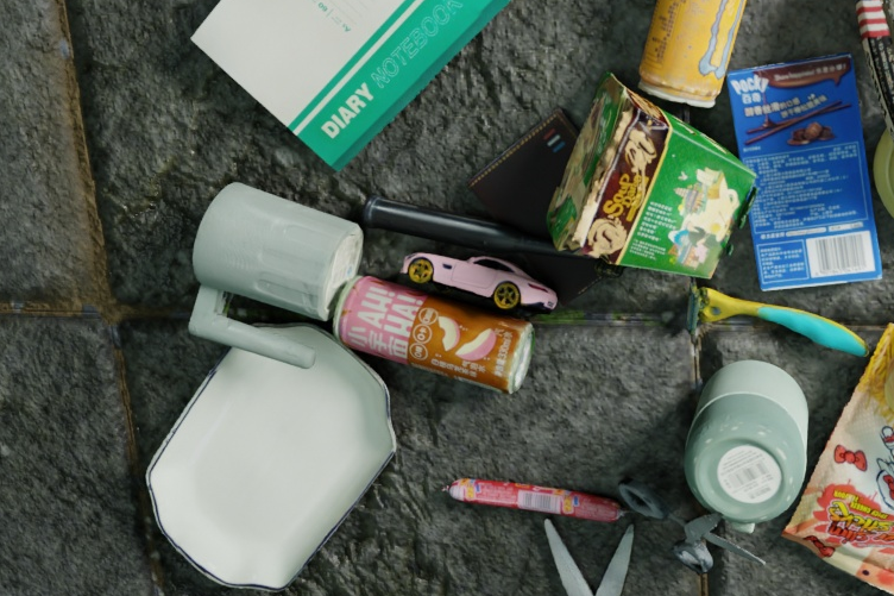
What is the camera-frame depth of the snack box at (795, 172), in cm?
75.6
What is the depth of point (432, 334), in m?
0.81
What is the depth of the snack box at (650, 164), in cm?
74.4
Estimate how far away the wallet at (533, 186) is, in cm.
81.1
